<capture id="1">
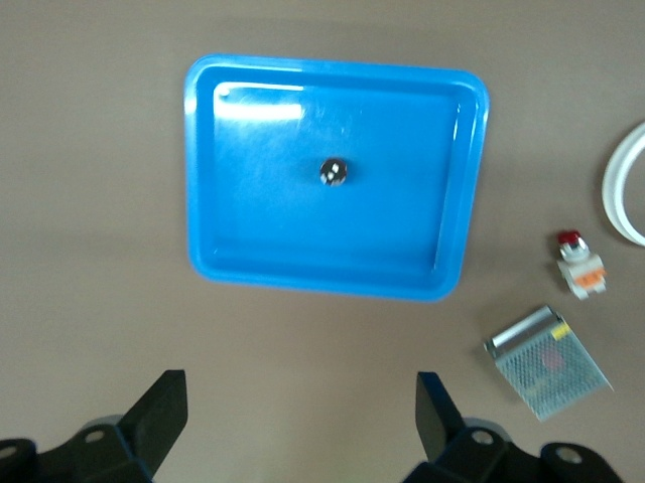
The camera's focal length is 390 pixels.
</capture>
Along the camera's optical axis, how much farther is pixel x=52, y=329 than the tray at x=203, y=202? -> 8.5 centimetres.
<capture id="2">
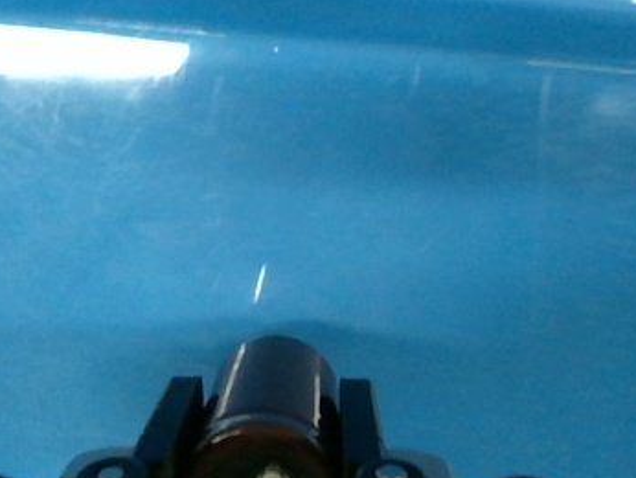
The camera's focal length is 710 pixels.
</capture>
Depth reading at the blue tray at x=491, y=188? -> 18.0 centimetres.
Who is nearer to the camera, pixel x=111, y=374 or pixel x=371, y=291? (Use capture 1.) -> Pixel x=371, y=291.
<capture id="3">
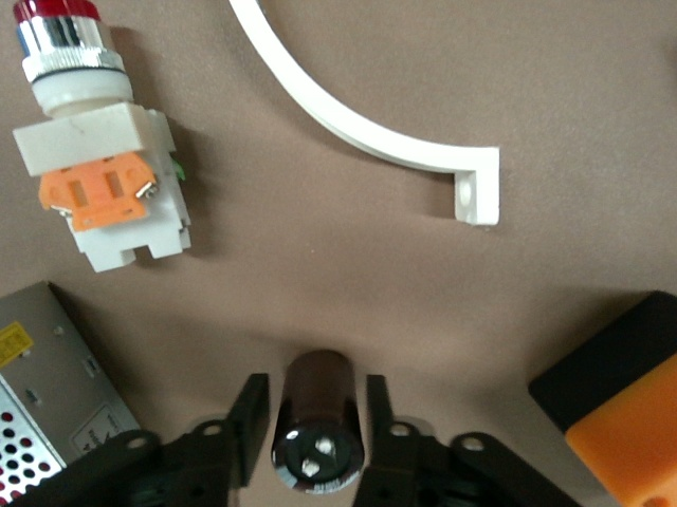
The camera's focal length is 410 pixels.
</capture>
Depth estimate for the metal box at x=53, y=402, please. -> 13.9 centimetres.
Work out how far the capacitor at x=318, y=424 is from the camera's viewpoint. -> 12.4 centimetres.
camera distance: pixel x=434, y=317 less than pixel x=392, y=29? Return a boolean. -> False
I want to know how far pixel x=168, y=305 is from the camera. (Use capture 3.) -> 16.2 centimetres.
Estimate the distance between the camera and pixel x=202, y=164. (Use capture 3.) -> 14.9 centimetres.
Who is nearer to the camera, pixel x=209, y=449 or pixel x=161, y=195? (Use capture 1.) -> Pixel x=161, y=195.
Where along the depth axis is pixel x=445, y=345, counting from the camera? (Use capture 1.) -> 53.0 centimetres.
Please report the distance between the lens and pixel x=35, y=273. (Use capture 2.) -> 18.3 centimetres.
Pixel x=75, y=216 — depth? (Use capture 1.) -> 50.7 centimetres.
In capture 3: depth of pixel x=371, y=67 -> 14.3 centimetres.
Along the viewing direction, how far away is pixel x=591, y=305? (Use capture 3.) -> 16.6 centimetres.
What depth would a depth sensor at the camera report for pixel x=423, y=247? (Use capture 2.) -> 18.3 centimetres.
